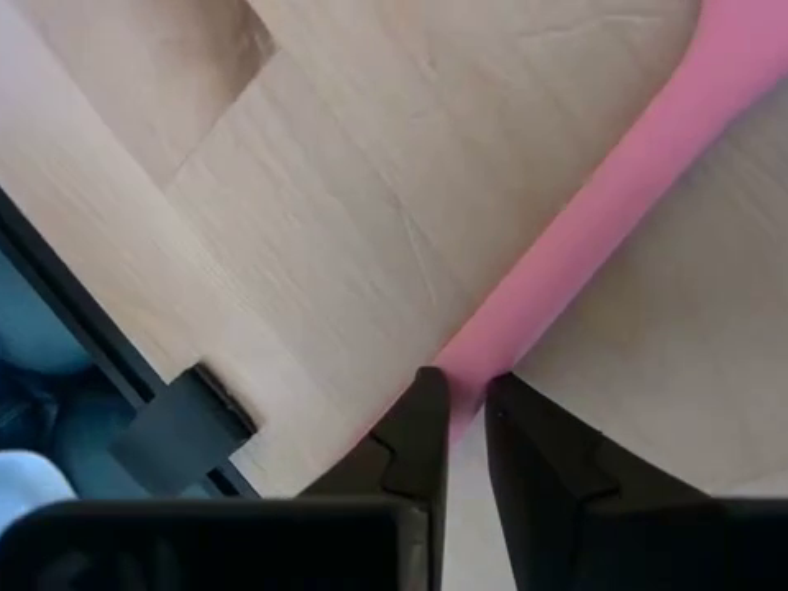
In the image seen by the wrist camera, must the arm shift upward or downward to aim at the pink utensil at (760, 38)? up
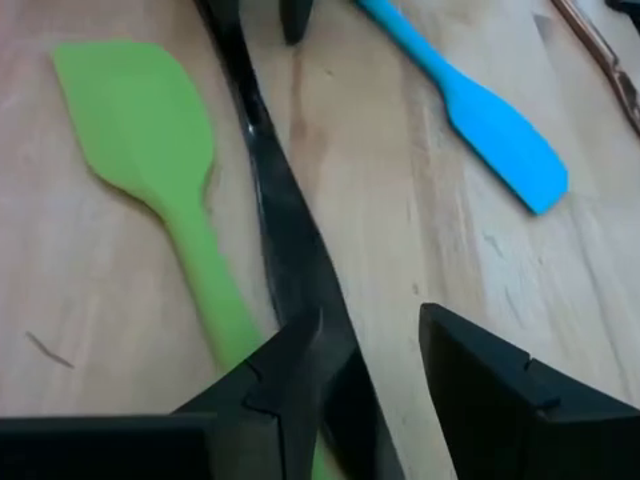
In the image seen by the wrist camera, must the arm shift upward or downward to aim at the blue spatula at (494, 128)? up
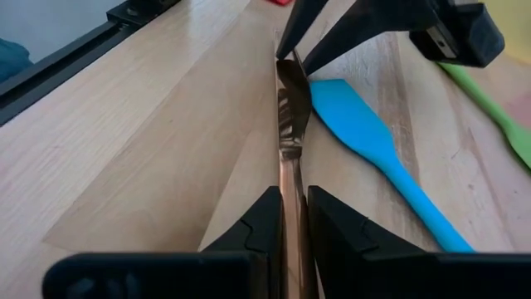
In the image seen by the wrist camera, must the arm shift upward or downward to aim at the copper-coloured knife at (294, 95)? up
